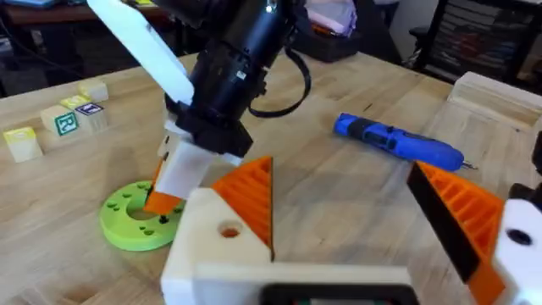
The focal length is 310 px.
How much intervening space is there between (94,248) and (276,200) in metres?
0.213

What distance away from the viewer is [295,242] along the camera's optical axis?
1.172 feet

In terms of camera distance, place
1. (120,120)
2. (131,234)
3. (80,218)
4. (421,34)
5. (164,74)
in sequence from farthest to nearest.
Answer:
(421,34) → (120,120) → (80,218) → (131,234) → (164,74)

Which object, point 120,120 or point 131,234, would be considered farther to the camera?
point 120,120

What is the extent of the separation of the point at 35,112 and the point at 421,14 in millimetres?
2543

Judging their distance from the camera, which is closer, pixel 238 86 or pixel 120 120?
pixel 238 86

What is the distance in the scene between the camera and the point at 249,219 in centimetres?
11.9

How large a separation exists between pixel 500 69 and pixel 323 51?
1.194 m

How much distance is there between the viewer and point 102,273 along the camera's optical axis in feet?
0.976

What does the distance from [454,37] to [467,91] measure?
108.3 centimetres

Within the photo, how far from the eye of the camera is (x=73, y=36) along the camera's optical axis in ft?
4.452

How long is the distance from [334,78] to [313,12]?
21.0 cm

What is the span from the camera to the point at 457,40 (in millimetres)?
1580

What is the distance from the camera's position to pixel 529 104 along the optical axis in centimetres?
67.8

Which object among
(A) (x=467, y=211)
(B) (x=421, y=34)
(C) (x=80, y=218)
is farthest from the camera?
(B) (x=421, y=34)

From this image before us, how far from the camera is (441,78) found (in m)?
1.691

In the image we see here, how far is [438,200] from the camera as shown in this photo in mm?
143

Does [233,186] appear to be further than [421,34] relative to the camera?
No

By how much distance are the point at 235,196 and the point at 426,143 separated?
0.449 metres

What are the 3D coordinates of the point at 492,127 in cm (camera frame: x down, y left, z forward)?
(-6.2, -49.1, 67.7)

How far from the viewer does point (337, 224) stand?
1.276 feet

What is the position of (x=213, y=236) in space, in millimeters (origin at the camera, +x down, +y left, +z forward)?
(28, 19, 106)

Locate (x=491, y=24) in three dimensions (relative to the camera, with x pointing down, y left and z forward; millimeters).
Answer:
(-623, -1058, 1463)
